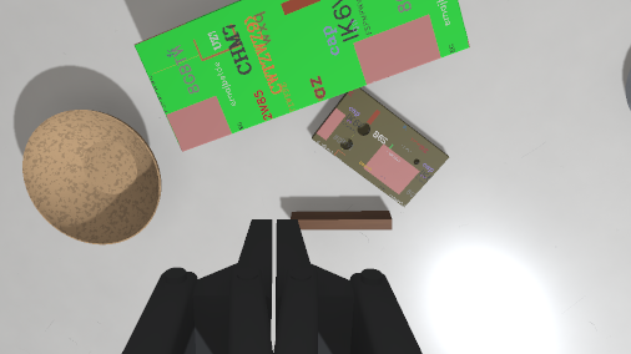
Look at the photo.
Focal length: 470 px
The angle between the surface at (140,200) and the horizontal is 38 degrees.
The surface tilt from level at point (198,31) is 0 degrees.
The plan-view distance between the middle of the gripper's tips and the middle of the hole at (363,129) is 5.8cm.
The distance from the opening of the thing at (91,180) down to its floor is 4.0cm.
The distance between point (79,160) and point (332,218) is 26.0cm.
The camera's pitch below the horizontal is 72 degrees.
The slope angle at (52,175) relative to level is 43 degrees.
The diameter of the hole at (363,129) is 1.2cm.
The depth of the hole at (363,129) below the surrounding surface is 0.8cm.
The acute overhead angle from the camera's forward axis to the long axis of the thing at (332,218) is 85 degrees.
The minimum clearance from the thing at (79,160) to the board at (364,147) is 14.4cm.
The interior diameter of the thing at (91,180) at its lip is 13.0cm.
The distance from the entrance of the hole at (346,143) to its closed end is 0.6cm.
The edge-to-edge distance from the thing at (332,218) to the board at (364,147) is 1.4cm.
